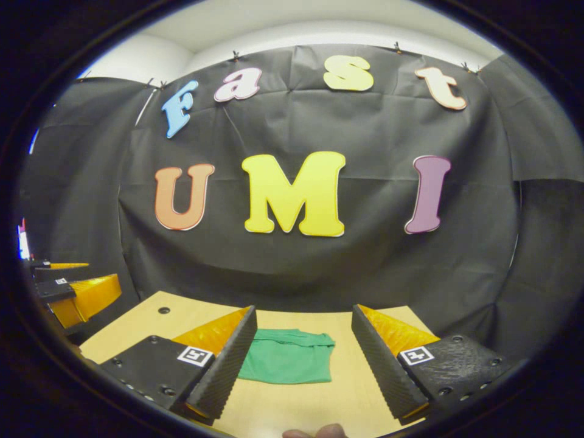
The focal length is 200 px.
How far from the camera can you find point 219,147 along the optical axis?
695 mm

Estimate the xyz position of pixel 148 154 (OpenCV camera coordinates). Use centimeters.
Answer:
(-75.2, -38.1, 75.4)

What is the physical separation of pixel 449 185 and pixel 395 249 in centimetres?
33.1

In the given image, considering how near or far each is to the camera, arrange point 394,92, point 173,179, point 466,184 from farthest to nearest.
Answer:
point 173,179 > point 394,92 > point 466,184

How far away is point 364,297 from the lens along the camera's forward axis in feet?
2.145

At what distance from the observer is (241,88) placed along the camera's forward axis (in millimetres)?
667

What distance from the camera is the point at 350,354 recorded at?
0.402m

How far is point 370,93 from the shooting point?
1.846 feet

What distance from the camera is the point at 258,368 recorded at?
34.7 cm

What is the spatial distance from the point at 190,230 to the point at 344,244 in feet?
1.959

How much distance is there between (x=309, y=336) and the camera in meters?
0.495

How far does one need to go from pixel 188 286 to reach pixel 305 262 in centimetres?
55.9

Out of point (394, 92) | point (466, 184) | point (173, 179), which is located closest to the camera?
point (466, 184)

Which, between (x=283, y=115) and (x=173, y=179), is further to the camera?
(x=173, y=179)

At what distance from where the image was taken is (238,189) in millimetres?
681

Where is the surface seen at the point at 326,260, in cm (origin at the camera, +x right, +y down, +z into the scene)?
(11.6, 15.9, 64.3)

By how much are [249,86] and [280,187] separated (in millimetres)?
575

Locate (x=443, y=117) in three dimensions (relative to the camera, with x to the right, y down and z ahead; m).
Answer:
(0.592, -0.474, 0.491)

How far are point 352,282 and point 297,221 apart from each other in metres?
0.326

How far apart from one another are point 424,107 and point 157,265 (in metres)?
1.426

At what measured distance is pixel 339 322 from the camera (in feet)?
1.873

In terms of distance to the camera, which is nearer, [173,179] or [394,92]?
[394,92]

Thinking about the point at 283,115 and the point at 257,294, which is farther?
the point at 257,294
